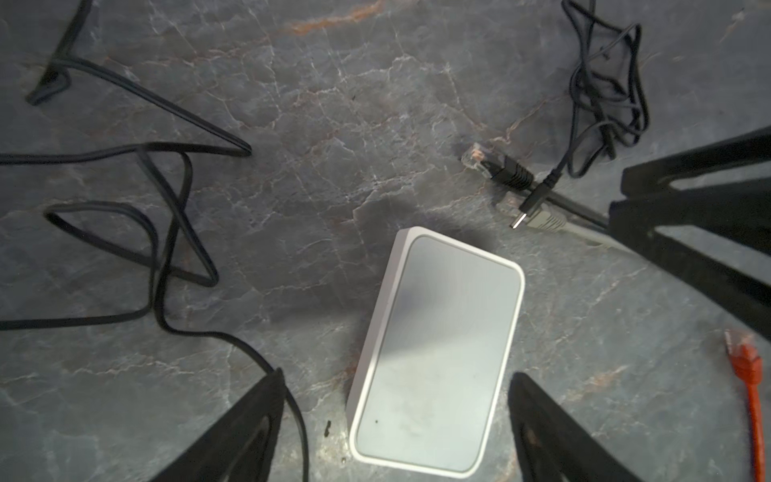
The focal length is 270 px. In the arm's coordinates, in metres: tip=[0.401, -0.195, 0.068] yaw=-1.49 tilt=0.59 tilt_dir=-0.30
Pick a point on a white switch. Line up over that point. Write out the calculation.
White switch: at (438, 354)
Going straight down, the gripper lands at: (371, 360)
Error right in the picture ~ 0.032 m
Error up in the picture ~ 0.000 m
Picture right, in the arm's axes = (cos(yaw), sin(yaw)) = (cos(-1.49), sin(-1.49)) = (0.081, -0.997)
Picture up, in the arm's axes = (-sin(yaw), cos(yaw)) = (0.997, 0.081)
Move = error right * picture right + error up * picture up = 0.032 * (0.081, -0.997) + 0.000 * (0.997, 0.081) = (0.003, -0.032) m
New position = tip + move = (0.401, -0.195) + (0.003, -0.032) = (0.404, -0.227) m
Length of the move = sqrt(0.003**2 + (-0.032)**2) = 0.032 m
Already lined up (within 0.02 m)? 0.032 >= 0.02, so no
